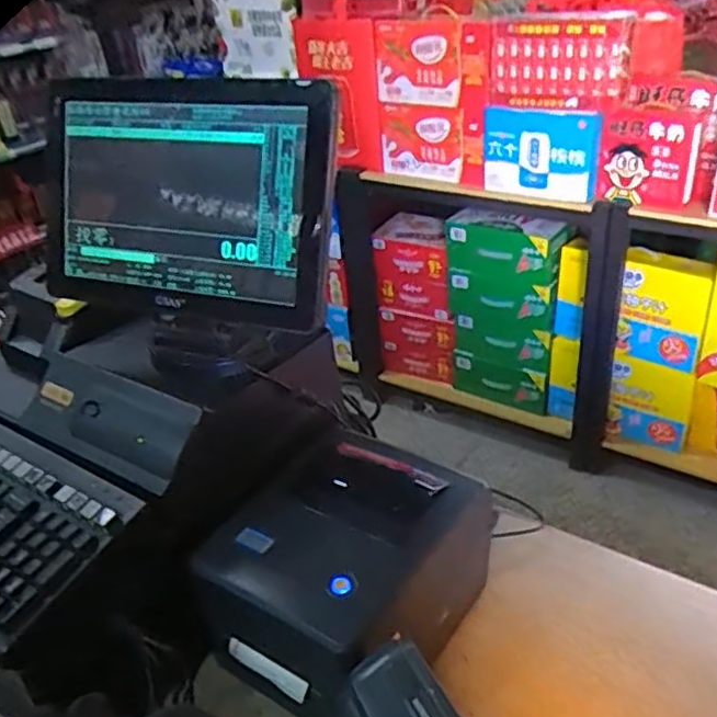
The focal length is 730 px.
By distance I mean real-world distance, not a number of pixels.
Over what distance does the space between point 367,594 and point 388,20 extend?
1684 millimetres

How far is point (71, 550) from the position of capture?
1.943 ft

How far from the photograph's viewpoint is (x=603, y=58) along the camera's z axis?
1.640 metres

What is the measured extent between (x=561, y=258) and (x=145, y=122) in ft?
4.780

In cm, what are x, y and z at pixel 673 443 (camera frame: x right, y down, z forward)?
(87.8, 23.7, 199.7)

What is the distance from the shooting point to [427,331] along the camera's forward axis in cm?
229.2

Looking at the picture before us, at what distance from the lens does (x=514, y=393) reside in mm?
2238

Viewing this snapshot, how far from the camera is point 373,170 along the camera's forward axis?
2098mm

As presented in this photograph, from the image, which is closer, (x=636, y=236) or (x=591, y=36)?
(x=591, y=36)

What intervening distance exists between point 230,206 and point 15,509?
6.403ft

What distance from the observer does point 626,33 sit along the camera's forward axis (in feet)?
5.358

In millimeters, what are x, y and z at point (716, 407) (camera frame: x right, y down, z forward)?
(952, 130, 1908)

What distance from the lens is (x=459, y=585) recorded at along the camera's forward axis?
698mm

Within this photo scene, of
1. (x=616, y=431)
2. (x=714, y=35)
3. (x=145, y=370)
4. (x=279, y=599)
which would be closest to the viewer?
(x=279, y=599)

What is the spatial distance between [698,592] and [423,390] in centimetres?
172.5

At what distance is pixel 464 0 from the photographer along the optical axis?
2.184 m

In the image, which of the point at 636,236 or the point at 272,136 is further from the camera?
the point at 636,236

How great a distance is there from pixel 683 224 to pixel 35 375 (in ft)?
4.885

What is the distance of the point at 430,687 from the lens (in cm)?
48.1

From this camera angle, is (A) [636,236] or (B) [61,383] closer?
(B) [61,383]

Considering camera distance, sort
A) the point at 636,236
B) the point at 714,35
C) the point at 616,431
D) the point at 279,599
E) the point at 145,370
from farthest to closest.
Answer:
the point at 714,35, the point at 616,431, the point at 636,236, the point at 145,370, the point at 279,599

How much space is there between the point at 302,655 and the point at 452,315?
1720 millimetres

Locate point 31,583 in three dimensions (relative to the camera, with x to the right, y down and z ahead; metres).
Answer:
(-0.260, 0.179, 0.574)
